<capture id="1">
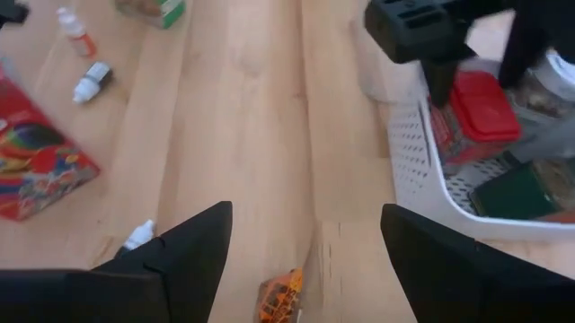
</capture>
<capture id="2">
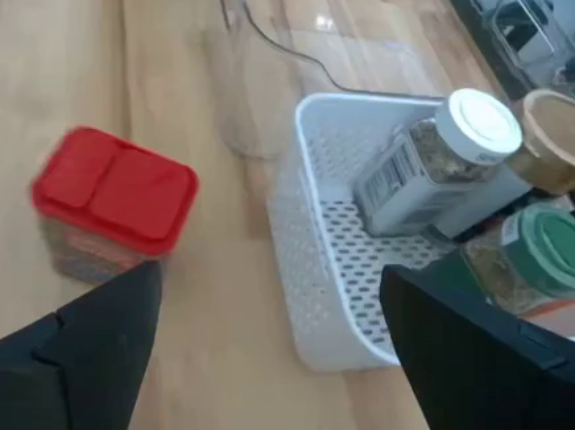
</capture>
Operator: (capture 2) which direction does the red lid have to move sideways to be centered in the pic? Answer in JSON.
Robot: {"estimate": "right"}
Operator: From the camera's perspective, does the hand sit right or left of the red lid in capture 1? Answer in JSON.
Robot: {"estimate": "left"}
